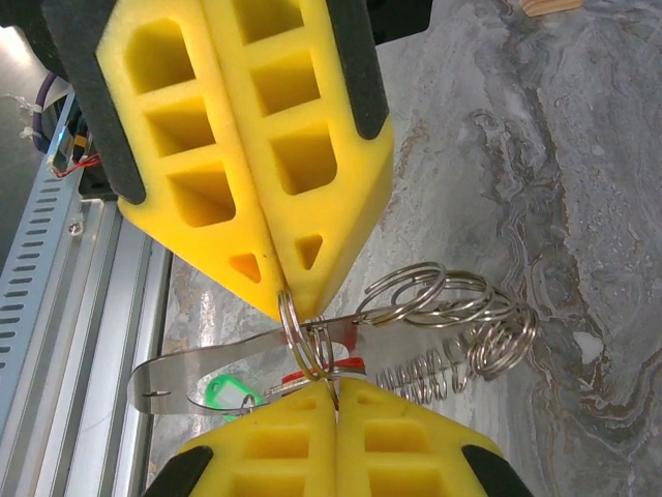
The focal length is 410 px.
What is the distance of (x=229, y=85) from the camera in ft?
0.219

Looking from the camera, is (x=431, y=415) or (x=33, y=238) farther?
(x=33, y=238)

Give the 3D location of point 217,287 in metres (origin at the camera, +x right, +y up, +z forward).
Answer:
(-0.086, -0.029, 0.302)

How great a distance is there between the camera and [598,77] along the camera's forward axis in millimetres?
391

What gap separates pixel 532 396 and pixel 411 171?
0.194 meters

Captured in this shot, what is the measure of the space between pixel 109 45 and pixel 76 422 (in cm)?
27.7

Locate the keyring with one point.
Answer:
[301, 329]

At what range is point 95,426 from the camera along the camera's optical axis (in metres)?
0.260

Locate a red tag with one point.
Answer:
(353, 364)

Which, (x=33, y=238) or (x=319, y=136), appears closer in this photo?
(x=319, y=136)

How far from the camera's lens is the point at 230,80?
0.067m

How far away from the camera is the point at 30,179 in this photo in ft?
1.187

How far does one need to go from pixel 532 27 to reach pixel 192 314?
45.0 cm

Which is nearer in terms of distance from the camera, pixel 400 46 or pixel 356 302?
pixel 356 302

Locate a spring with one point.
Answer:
(429, 374)

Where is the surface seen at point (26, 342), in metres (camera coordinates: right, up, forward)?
(-0.221, -0.067, 0.289)

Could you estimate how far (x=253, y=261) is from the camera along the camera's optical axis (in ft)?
0.256

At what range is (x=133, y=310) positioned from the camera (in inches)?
11.74

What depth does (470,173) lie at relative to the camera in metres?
0.343

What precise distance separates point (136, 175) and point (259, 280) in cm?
2.9
